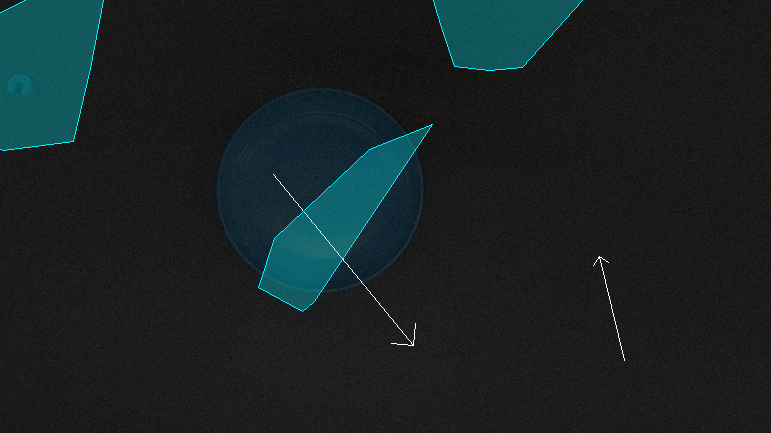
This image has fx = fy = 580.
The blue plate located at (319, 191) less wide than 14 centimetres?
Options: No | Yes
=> No
